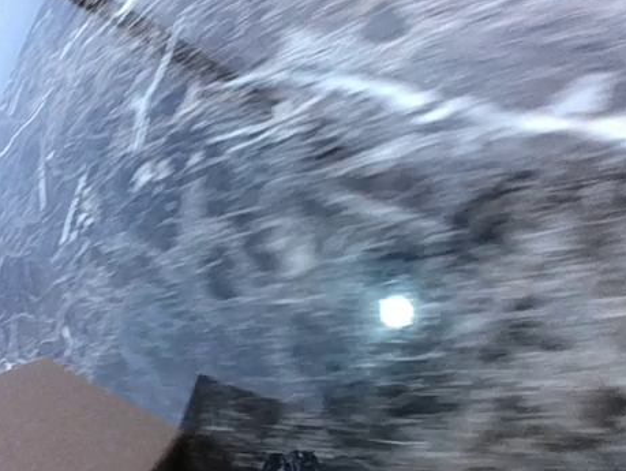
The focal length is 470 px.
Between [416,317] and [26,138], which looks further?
[26,138]

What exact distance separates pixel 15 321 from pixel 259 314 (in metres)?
0.21

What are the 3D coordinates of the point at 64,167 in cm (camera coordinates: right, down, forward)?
(-14.5, -4.0, 24.5)

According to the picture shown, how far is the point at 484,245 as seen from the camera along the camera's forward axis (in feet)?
0.29

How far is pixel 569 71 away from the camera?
83mm

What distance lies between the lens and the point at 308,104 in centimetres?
12.8

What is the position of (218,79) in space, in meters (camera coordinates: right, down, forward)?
(-0.034, -0.057, 0.162)

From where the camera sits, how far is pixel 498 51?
0.312ft

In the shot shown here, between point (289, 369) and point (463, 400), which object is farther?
point (289, 369)

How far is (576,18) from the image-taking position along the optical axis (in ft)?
0.28

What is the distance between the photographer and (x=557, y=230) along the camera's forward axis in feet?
0.26

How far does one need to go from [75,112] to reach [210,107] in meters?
0.15

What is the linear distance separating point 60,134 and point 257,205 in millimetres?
212

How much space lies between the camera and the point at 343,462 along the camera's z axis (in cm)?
9.3

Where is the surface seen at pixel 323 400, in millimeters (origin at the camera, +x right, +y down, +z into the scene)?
(3, 37, 100)

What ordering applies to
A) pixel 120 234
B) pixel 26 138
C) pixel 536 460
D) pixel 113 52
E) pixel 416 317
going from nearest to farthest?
1. pixel 536 460
2. pixel 416 317
3. pixel 120 234
4. pixel 113 52
5. pixel 26 138

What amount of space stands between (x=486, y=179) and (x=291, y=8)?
97 mm

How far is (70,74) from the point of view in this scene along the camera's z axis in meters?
0.30

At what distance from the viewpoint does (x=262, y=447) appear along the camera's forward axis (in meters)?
0.11

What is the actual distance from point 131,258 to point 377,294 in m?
0.11

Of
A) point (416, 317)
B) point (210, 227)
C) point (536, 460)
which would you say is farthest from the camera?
point (210, 227)

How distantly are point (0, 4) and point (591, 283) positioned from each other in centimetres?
78.8

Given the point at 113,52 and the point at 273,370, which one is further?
the point at 113,52
